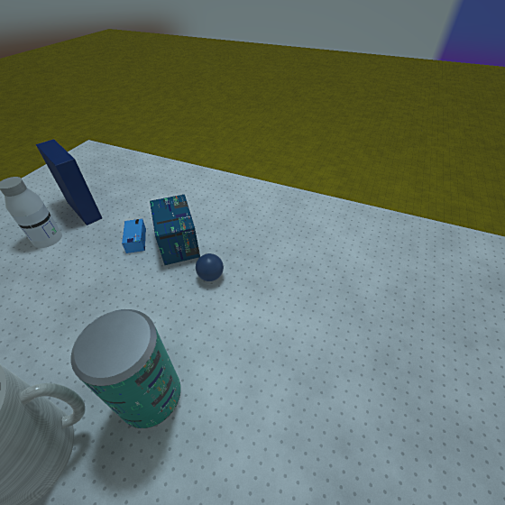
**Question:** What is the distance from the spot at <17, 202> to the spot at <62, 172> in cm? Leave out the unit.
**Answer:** 7.3

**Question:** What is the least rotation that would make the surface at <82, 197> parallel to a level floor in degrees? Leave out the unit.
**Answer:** 90

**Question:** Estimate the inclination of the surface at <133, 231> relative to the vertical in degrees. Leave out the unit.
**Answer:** 90

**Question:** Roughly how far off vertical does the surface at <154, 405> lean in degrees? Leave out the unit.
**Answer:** 0

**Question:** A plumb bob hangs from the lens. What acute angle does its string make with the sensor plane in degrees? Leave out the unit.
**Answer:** 46

